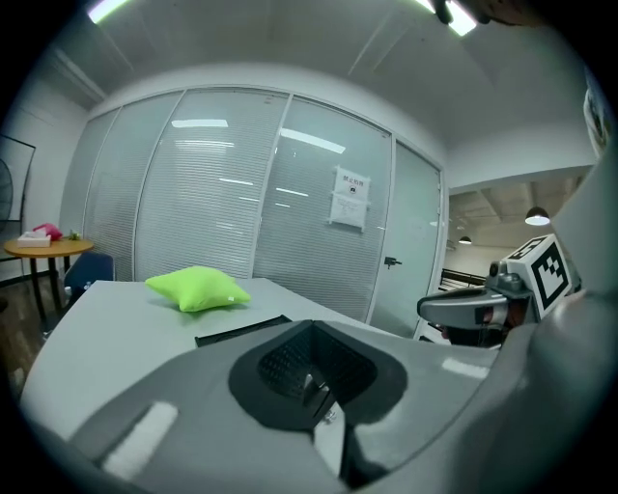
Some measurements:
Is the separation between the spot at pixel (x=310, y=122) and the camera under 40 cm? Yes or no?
No.
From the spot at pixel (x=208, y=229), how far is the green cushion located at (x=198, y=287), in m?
Approximately 0.67 m.
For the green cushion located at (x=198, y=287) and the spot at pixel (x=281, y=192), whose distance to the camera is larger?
The spot at pixel (x=281, y=192) is deeper.
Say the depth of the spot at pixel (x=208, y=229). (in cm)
It's roughly 89 cm from the lens.
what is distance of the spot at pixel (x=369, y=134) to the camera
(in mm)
That's 1128 mm.
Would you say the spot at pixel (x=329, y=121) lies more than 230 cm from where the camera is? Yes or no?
No.
